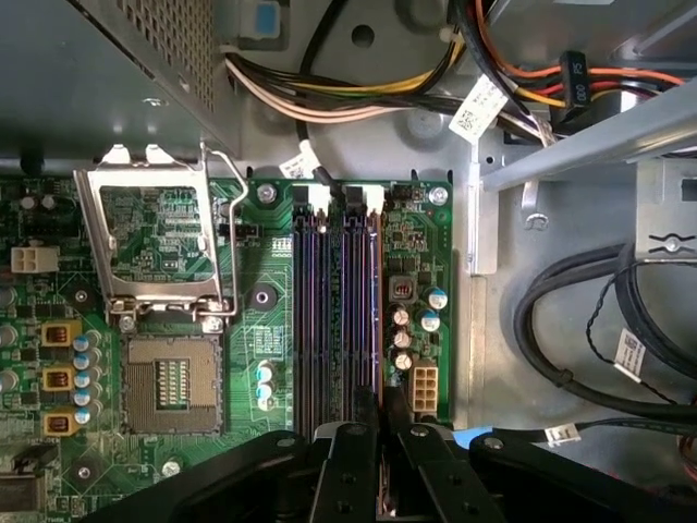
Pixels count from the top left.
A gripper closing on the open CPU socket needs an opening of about 4.0 cm.
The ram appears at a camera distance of 16.9 cm.
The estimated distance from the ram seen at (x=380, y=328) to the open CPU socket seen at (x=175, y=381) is 8.9 cm.
